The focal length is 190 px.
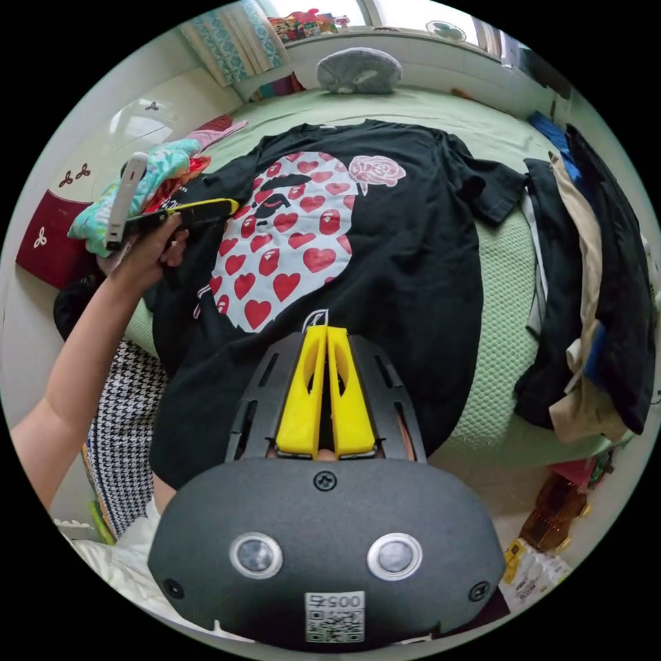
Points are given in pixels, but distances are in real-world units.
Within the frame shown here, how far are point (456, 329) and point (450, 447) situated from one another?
0.132 metres

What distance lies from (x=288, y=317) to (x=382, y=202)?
21.3 cm

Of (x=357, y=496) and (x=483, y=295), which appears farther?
(x=483, y=295)

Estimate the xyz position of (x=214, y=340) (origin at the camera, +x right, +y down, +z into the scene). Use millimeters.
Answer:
(-171, 10, 248)

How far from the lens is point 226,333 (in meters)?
0.246

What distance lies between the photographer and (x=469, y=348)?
16.9 cm

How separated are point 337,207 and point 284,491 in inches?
12.27

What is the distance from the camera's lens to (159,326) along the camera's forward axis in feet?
0.814

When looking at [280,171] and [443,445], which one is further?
[280,171]

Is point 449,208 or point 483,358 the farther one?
point 449,208

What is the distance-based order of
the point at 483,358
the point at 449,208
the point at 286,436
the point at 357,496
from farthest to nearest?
the point at 449,208, the point at 483,358, the point at 286,436, the point at 357,496

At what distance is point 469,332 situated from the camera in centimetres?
17.1

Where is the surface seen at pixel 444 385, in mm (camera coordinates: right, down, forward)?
(113, 53, 170)

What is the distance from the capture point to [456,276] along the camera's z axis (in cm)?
18.7

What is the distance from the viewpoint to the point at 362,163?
0.870 feet

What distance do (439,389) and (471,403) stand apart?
0.042m

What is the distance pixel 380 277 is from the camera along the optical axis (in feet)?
0.687

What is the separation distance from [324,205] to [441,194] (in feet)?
0.588

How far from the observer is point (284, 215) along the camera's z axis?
265mm

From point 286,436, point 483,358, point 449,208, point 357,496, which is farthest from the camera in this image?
point 449,208

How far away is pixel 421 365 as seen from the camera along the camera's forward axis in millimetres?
178

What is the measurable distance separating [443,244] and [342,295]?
0.143 metres

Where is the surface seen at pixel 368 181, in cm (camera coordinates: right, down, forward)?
(5.9, -24.7, 25.3)
